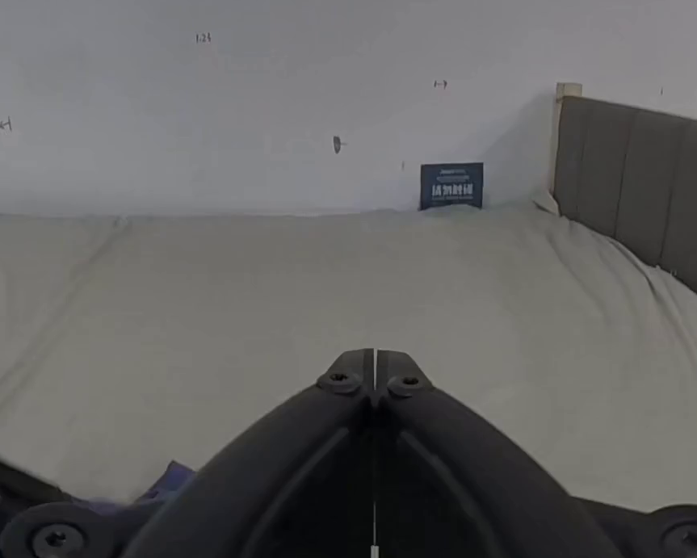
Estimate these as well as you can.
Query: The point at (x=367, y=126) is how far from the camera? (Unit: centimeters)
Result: 112.6 centimeters
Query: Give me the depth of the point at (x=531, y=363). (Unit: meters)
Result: 0.575 meters
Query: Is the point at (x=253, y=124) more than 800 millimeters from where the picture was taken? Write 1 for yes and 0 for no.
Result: 1
